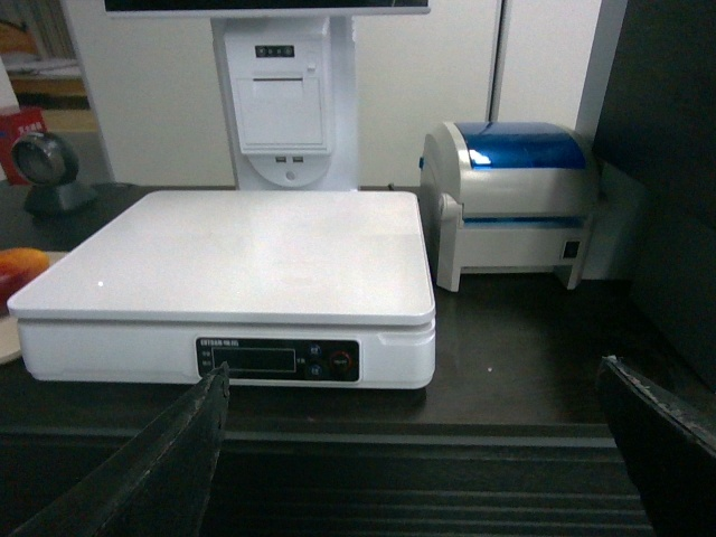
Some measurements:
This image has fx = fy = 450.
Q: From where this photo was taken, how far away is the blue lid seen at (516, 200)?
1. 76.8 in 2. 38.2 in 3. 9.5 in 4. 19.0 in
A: 4
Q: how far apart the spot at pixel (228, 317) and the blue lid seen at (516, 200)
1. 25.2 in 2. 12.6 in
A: 2
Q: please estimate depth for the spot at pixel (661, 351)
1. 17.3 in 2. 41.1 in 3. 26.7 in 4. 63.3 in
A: 1
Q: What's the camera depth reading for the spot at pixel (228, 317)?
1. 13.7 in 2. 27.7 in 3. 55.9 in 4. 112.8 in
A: 1
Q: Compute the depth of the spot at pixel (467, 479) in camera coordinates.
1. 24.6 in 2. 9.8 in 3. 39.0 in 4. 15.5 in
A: 4
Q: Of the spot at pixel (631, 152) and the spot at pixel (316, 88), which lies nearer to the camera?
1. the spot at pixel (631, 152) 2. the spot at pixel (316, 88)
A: 1
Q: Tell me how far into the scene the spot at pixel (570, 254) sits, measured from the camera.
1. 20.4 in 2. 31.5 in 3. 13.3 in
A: 1
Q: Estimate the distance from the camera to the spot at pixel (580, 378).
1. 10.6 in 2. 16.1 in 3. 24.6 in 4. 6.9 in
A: 2
